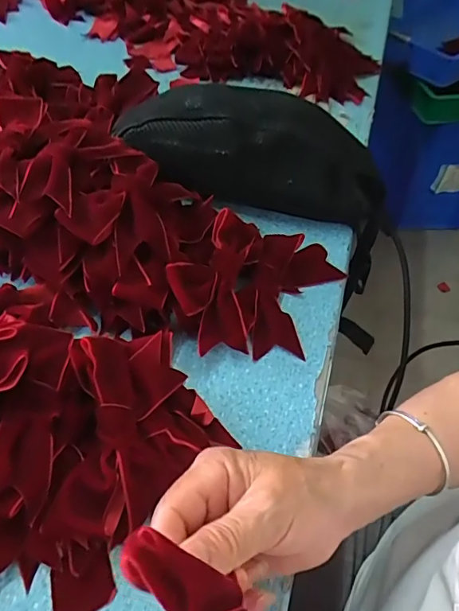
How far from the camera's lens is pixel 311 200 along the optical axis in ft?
1.479

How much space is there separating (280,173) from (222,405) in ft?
0.735

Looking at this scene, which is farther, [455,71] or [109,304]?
[455,71]

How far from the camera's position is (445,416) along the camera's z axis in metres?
0.316

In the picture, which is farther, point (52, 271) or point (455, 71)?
point (455, 71)

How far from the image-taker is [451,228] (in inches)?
59.80

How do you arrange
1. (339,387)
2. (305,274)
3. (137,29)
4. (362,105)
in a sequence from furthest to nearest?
(339,387)
(137,29)
(362,105)
(305,274)

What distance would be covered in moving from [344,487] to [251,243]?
215 mm

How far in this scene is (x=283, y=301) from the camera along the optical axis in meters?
0.405

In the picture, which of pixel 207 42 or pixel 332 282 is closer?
pixel 332 282

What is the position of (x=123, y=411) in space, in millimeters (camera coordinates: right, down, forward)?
(-67, 67, 296)

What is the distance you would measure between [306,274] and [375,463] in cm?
18.3

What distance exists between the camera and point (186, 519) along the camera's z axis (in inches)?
8.78

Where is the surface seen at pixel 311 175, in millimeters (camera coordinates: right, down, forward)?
(77, -121, 436)

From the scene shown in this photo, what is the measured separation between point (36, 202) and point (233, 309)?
0.553 ft

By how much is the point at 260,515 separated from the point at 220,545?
0.023 m

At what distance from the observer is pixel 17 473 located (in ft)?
0.836

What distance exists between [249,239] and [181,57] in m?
0.411

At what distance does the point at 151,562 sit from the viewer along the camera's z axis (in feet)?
0.584

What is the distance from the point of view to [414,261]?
137.7cm

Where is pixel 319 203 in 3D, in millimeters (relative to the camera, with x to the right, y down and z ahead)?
(86, -99, 452)

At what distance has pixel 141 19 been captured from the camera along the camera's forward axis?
0.715 meters

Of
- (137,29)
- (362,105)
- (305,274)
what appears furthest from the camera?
(137,29)
